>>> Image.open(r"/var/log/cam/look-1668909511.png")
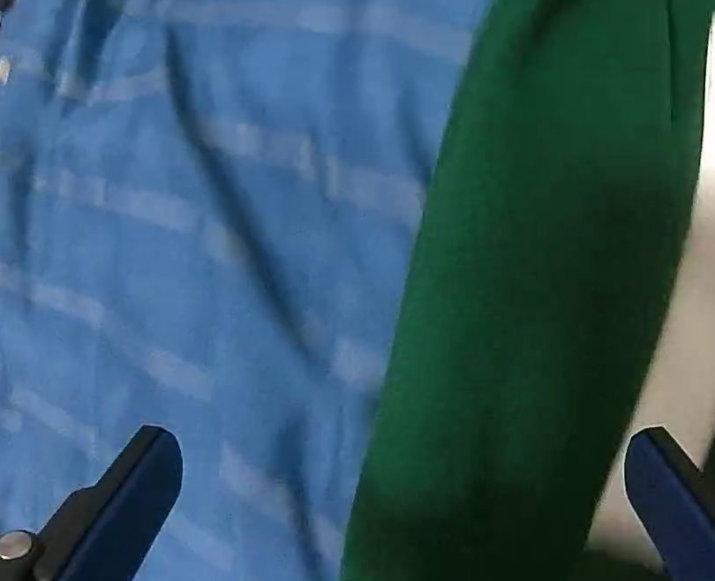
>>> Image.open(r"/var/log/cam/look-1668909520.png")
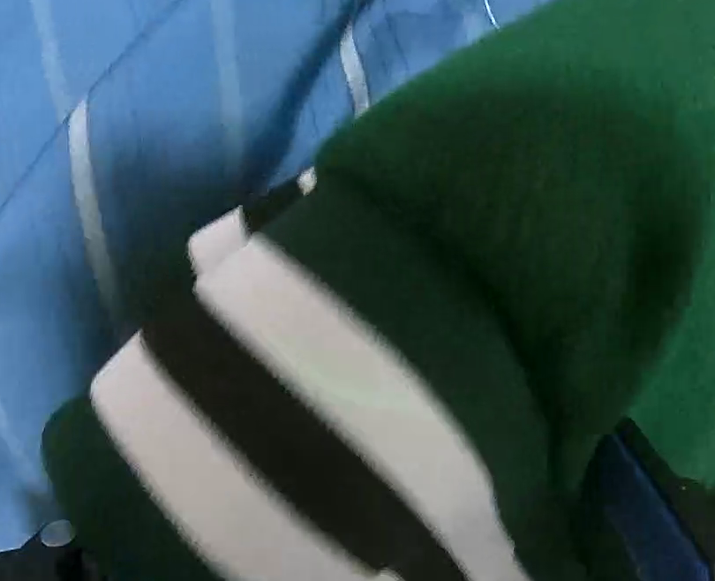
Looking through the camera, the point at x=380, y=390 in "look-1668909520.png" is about 7.2 cm away.
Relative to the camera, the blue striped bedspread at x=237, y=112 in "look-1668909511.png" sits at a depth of 21.1 cm.
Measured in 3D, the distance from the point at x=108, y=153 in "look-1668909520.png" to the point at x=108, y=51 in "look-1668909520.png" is 2.0 cm.
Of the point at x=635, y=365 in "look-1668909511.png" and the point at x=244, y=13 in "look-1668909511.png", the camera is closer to the point at x=635, y=365 in "look-1668909511.png".
